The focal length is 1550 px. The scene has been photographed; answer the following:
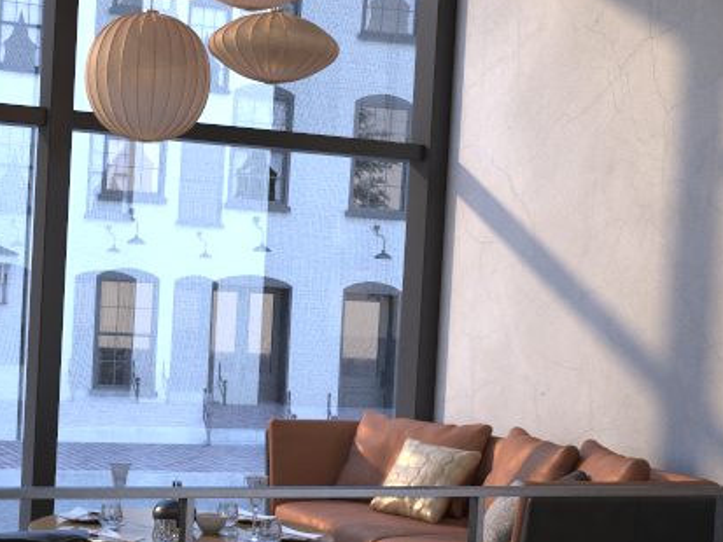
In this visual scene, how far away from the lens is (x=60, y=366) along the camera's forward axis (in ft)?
21.5

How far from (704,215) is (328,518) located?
1.95 meters

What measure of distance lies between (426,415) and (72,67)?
7.55ft

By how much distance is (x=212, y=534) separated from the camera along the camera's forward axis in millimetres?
5515

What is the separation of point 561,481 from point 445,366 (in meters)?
2.24

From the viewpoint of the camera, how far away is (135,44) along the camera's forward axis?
5.58 m

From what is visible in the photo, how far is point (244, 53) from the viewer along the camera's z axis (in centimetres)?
541

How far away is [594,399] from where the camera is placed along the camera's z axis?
6184mm

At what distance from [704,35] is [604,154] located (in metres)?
0.70

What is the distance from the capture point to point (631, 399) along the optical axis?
19.6ft

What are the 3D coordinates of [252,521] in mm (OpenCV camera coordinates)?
(-383, 887, 5431)

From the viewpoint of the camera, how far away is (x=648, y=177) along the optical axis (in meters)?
5.96

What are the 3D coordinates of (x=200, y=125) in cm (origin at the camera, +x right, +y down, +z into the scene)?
(-71, -64, 687)

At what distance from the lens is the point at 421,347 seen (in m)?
7.31

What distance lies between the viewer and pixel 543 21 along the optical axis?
669cm

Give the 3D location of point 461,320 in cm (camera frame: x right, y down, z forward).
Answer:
(46, 23, 717)

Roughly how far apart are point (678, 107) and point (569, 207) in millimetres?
760
